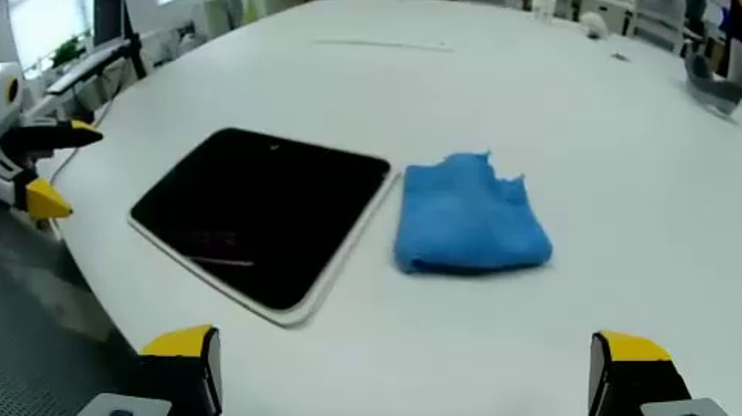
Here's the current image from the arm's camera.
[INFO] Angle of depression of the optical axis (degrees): 45
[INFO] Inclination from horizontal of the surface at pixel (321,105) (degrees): 0
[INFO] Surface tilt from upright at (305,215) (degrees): 89
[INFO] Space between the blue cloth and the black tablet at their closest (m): 0.017
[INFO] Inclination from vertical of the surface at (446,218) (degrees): 77
